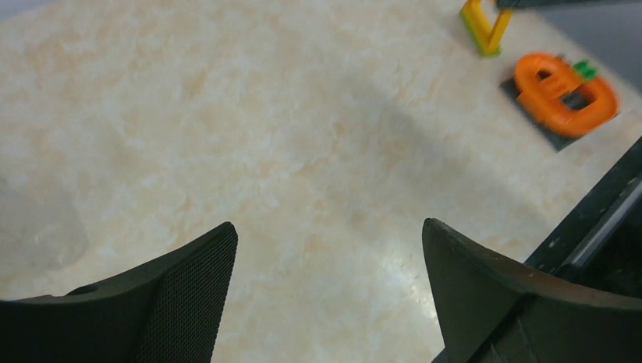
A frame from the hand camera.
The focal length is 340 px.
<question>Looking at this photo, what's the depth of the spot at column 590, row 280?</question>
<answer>~384 mm.</answer>
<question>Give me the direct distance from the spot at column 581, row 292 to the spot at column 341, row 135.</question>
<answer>~386 mm.</answer>
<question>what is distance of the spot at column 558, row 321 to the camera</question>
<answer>~62 mm.</answer>
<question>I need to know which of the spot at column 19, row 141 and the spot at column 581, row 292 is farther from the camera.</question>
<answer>The spot at column 19, row 141.</answer>
